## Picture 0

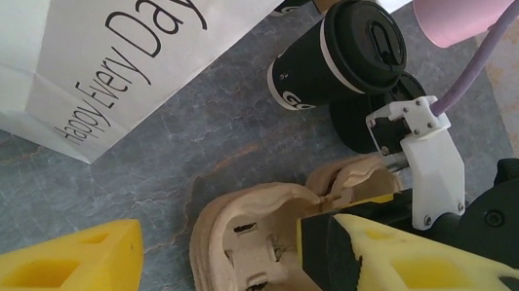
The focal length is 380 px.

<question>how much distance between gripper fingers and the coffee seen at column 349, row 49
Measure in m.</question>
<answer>The coffee seen at column 349, row 49 is 0.246 m away.</answer>
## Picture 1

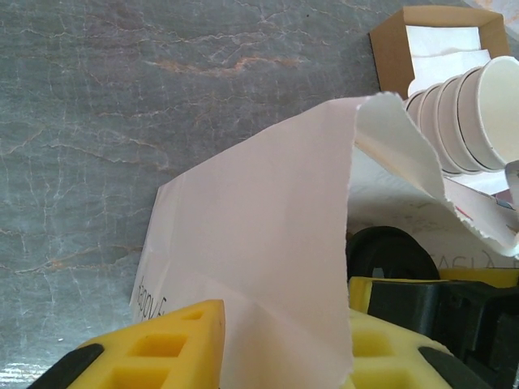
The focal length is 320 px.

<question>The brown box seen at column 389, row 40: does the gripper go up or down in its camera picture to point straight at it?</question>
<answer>Up, toward the brown box seen at column 389, row 40.</answer>
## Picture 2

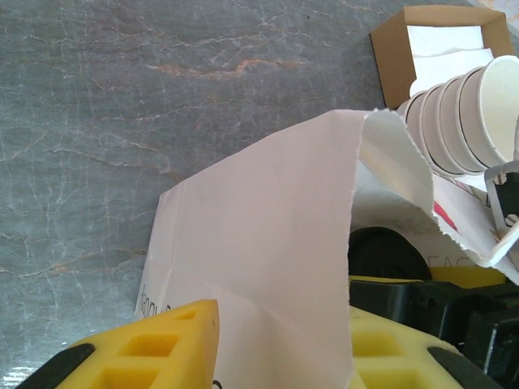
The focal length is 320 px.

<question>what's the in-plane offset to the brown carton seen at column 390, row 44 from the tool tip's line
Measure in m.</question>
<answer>0.165 m to the right and 0.069 m up, roughly.</answer>
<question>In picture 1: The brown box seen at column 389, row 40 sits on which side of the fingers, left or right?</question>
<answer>That's right.</answer>
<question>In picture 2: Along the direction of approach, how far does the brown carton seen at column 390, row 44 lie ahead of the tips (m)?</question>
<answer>Something like 0.377 m.</answer>
